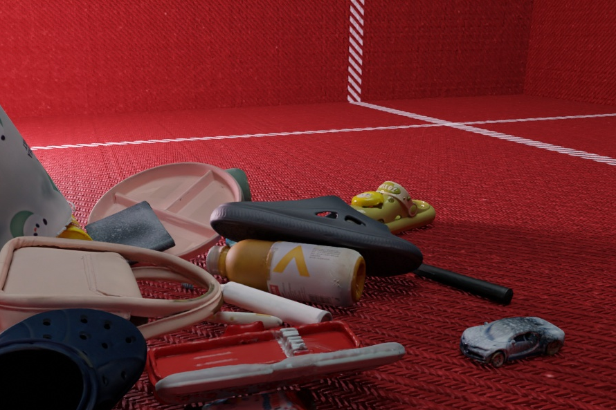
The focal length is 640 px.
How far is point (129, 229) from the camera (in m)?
0.860
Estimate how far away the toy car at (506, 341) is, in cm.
62.2
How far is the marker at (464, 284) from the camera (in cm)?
77.6
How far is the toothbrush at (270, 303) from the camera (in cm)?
72.8
